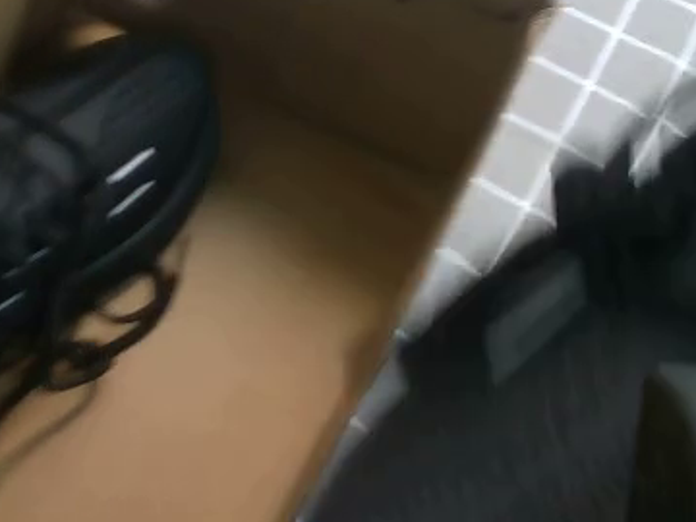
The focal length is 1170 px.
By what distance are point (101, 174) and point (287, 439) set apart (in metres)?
0.123

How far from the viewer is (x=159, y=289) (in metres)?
0.468

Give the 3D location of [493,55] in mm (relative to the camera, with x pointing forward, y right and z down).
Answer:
(466, 58, -82)

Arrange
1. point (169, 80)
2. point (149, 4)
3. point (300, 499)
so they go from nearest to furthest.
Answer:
point (300, 499), point (169, 80), point (149, 4)

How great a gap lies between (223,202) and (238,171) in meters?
0.019

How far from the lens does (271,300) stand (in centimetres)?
48.3

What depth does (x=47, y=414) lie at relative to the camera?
1.426ft

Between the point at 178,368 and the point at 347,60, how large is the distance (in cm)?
15.1

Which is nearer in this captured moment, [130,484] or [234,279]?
[130,484]

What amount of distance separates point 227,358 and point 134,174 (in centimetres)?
8.2

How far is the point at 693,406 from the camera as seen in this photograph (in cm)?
10.1

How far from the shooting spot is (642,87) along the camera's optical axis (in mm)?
624

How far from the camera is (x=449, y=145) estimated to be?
51.4 centimetres

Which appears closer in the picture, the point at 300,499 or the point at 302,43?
the point at 300,499

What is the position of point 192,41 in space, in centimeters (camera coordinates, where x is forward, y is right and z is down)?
(53.4, -7.2, -10.1)

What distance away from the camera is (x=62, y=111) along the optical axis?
1.451 ft

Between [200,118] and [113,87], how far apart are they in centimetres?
4.1

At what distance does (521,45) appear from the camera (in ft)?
1.492

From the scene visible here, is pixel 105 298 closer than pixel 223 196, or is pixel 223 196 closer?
pixel 105 298

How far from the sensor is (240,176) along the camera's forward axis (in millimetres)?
516

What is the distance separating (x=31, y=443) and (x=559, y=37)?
0.359m

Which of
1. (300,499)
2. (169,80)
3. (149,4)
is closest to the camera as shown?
(300,499)

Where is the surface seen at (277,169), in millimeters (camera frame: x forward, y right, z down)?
(523, -32, -41)
